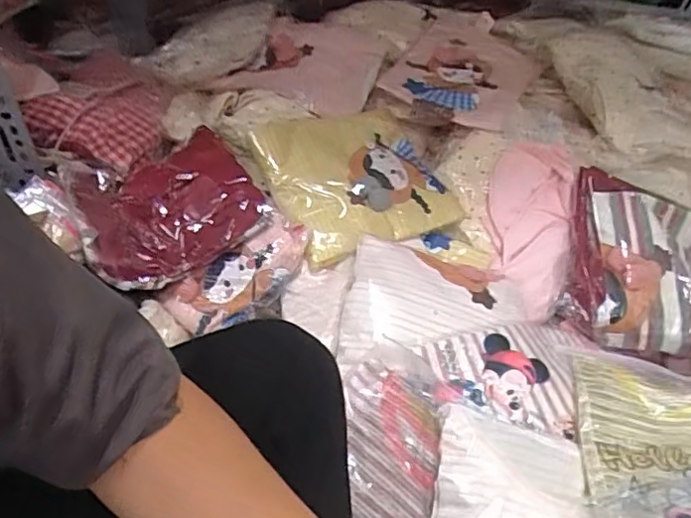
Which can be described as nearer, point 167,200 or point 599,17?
point 167,200

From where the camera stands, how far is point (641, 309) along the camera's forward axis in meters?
0.753

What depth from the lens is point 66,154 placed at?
2.730 feet

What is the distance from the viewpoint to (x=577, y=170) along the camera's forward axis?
0.810m

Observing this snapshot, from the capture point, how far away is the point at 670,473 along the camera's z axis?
563 mm

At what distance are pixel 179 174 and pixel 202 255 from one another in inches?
4.81

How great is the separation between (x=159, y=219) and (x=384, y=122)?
1.212 ft

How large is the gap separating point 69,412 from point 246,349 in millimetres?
196

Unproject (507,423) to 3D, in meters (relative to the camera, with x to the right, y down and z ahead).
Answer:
(0.165, 0.166, 0.601)

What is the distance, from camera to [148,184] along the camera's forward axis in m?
0.801

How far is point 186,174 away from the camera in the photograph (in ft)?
2.550

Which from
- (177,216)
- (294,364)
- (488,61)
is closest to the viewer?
(294,364)

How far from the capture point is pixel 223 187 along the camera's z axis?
766 millimetres

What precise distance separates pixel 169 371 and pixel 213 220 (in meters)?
0.414

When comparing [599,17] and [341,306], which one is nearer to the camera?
[341,306]

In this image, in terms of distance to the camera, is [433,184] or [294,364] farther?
[433,184]

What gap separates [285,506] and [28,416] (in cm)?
16.2

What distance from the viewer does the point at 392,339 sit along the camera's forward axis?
639 millimetres

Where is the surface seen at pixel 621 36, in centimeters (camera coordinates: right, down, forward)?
(48.0, -38.8, 103.1)

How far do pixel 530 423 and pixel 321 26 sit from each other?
27.58 inches

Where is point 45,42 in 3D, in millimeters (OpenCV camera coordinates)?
(-673, -486, 1334)

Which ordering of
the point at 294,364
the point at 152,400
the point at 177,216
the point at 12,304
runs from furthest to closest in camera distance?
the point at 177,216, the point at 294,364, the point at 152,400, the point at 12,304

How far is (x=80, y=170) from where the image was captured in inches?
31.80
